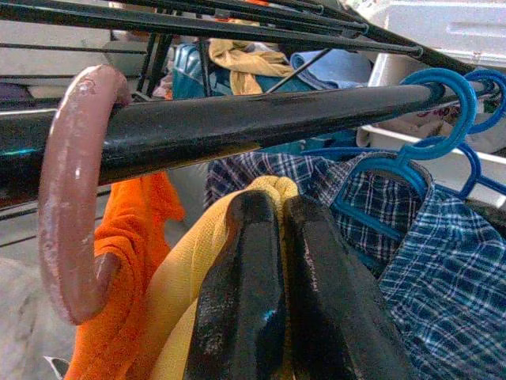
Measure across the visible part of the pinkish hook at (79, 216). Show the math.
Physical size ≈ 5.7 cm
Edge pixels: (73, 323), (89, 67)
Size in the image = √((89 - 73)² + (323 - 67)²) = 256 px
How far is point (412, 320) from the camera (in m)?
0.254
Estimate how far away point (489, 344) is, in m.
0.228
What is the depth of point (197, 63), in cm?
90.3
